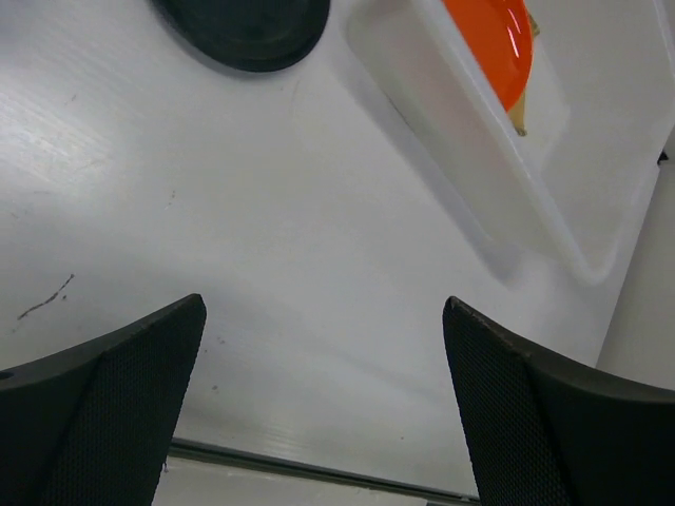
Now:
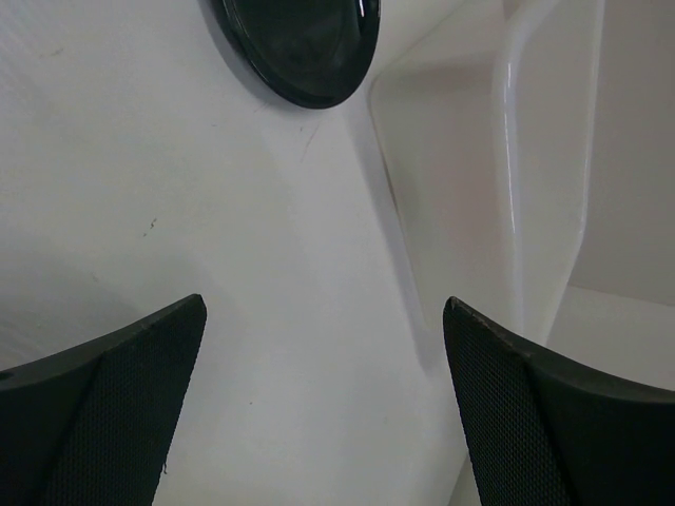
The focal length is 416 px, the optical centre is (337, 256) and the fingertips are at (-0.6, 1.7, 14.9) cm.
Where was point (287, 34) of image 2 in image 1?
[239, 16]
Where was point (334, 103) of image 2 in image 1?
[304, 55]
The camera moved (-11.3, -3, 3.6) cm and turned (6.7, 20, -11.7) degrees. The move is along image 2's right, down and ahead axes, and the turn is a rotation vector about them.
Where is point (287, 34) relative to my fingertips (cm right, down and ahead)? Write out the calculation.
Same point in image 1: (239, 16)
Lens distortion: small
Without the rotation = (239, 16) rotated by (-6.7, -20, 11.7) degrees = (132, 20)
Shift in x = 132 - 287 = -155 px
Pixels from centre = 132 - 337 = -205 px
Depth = (focal length * move right - pixels from centre * move ahead) / shift = (416 * (-11.3) - (-205) * 3.6) / (-155) = (-4700.8 - (-738)) / (-155) = -3962.8 / (-155) = 25.6 cm
Right of the camera ≈ -3.1 cm
Down from the camera ≈ -13.9 cm
Offset = (right, down, depth) - fingertips = (-3.1, -13.9, 25.6) - (-0.6, 1.7, 14.9) = (-2.5, -15.6, 10.7) cm
Would the fingertips close on that exact spot? no
